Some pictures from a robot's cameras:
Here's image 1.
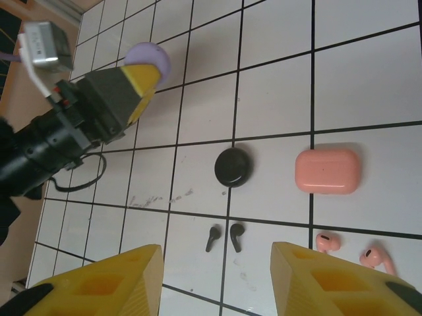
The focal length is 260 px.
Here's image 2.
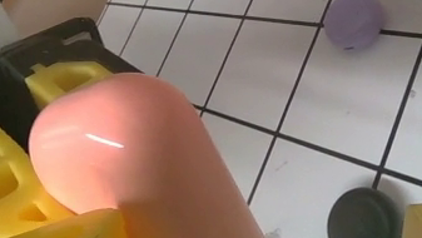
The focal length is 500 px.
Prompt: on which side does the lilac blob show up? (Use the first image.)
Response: left

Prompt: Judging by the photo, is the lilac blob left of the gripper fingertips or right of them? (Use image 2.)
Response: right

